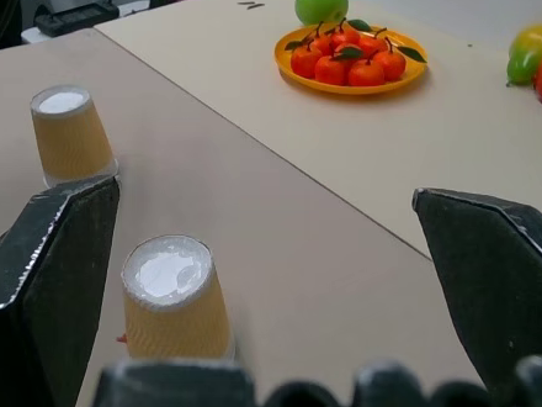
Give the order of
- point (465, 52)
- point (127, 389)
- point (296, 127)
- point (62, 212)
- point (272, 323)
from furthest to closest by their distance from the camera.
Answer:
1. point (465, 52)
2. point (296, 127)
3. point (272, 323)
4. point (62, 212)
5. point (127, 389)

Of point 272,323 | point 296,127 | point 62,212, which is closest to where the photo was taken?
point 62,212

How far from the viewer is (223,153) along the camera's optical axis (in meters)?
0.495

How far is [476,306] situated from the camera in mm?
84

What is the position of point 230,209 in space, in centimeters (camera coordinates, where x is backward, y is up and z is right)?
(-43.0, -0.4, -3.5)

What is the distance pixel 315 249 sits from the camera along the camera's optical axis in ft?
1.302

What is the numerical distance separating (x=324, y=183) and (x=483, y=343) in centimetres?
38.1

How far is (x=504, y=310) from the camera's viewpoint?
0.251 ft

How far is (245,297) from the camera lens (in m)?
0.357

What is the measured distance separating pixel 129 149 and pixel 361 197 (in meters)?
0.236

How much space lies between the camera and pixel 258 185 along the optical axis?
45.7 centimetres

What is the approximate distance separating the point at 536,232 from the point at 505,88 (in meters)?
0.596

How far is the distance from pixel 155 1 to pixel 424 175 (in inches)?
39.47

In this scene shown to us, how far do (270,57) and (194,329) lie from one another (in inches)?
18.97

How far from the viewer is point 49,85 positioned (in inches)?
23.64

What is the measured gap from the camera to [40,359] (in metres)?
0.061

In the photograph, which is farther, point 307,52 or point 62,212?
point 307,52

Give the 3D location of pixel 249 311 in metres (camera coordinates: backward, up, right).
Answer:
(-0.347, -0.075, -0.015)

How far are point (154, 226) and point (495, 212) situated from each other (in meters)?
0.356

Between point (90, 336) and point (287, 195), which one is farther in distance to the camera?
point (287, 195)

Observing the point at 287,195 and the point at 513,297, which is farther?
the point at 287,195

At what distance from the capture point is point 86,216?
0.079 metres

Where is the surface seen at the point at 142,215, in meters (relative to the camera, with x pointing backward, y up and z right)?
(-0.418, -0.010, -0.111)
